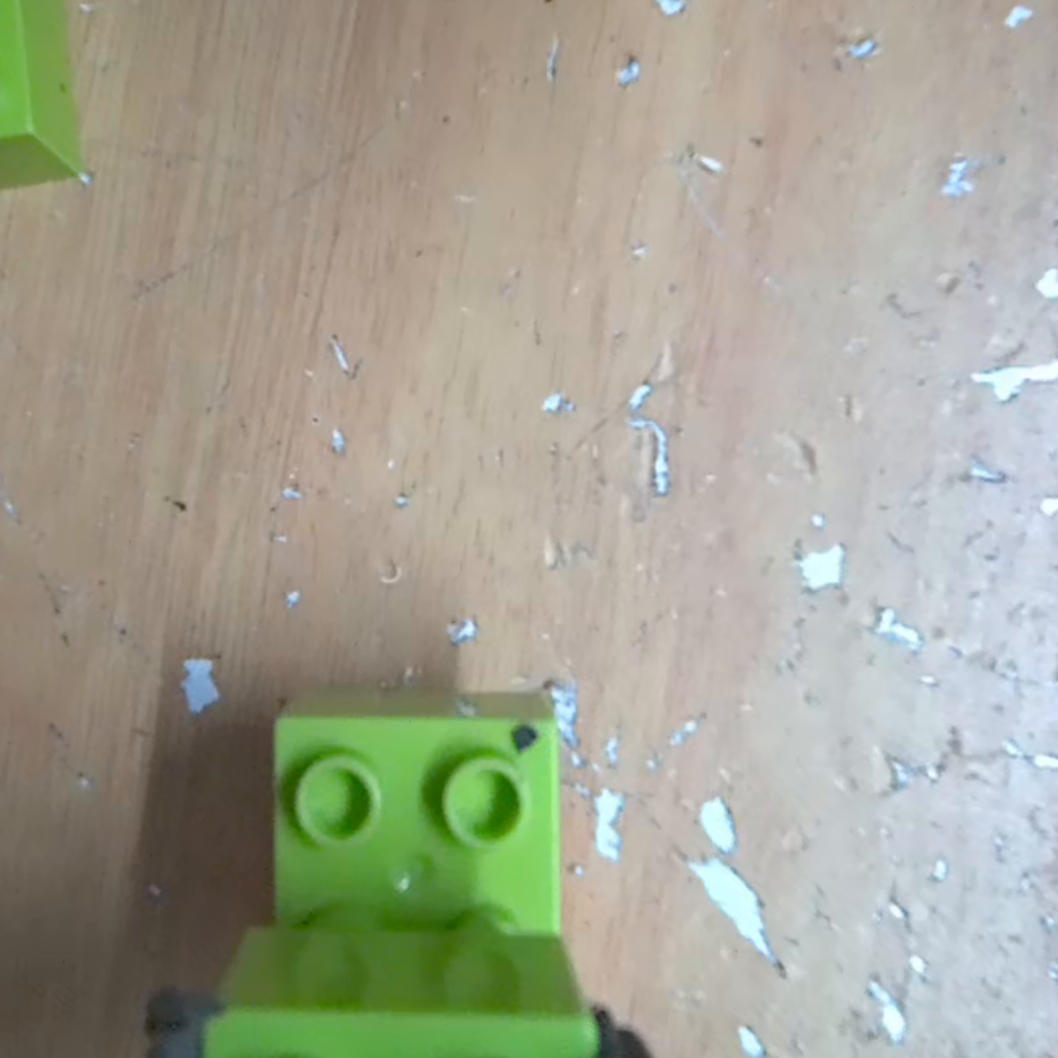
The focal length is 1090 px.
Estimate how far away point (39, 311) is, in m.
0.163
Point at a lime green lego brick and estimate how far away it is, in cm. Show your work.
Position in the image: (411, 780)
Opposite edges: (276, 812), (559, 814)
Apparent span = √((559 - 276)² + (814 - 812)²) = 283 px
True span ≈ 2.8 cm
Distance = focal length · true span / apparent span = 1090 · 2.8 / 283 = 10.8 cm
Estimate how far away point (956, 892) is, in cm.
15.2
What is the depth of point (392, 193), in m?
0.160
